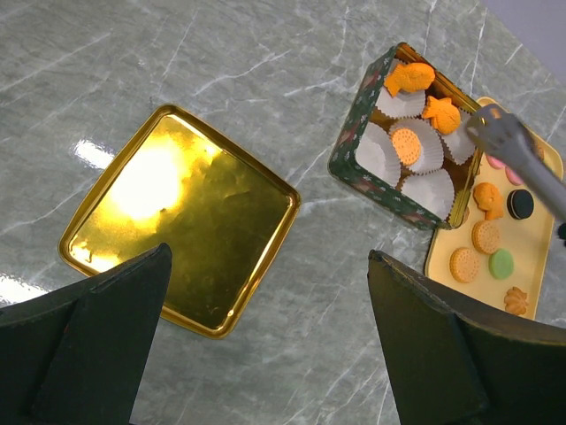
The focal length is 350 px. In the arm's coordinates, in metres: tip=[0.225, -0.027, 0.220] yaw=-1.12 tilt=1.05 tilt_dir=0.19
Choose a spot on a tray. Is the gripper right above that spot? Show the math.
Tray: at (181, 188)
Going straight down, the gripper lands at: (188, 253)
Offset right in the picture ≈ -0.010 m
Offset up in the picture ≈ 0.065 m
Picture right, in the arm's axes = (cos(yaw), sin(yaw)) = (cos(-1.12), sin(-1.12)) = (0.436, -0.900)
Picture up, in the arm's axes = (-sin(yaw), cos(yaw)) = (0.900, 0.436)
Move = offset right × picture right + offset up × picture up = -0.010 × (0.436, -0.900) + 0.065 × (0.900, 0.436) = (0.054, 0.037) m
Goal = tip + move = (0.225, -0.027) + (0.054, 0.037) = (0.279, 0.010) m
Distance to move = √(0.054² + 0.037²) = 0.065 m
Lined up (within 0.02 m)? 0.065 ≥ 0.02, so no
